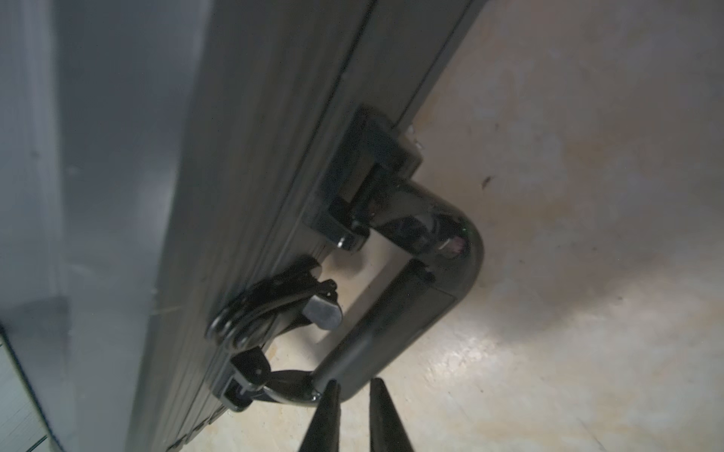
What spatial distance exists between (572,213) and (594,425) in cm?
7.7

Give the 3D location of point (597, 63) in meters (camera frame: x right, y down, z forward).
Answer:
(0.069, -0.046, 0.073)

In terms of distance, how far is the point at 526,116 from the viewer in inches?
3.29

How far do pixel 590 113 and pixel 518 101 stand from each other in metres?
0.020

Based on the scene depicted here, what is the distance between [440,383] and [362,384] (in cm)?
3.9

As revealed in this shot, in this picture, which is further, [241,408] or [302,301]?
[241,408]

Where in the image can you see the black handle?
[392,321]

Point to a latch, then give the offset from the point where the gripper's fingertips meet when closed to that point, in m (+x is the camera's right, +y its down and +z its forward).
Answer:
[274, 305], offset (-0.028, -0.028, -0.011)

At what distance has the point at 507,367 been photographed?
107 millimetres

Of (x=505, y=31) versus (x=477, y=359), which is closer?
(x=505, y=31)

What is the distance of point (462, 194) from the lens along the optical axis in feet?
0.324

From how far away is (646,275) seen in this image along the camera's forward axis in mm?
79

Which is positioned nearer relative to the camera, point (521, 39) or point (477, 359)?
point (521, 39)

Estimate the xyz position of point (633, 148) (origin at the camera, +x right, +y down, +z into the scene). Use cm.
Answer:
(8.0, -2.3, 7.4)

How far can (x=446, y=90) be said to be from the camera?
93 millimetres

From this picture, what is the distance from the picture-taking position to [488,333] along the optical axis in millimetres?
108

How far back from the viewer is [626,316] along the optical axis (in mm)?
84

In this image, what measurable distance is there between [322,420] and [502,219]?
0.086 meters

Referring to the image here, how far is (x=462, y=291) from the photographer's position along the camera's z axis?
78mm
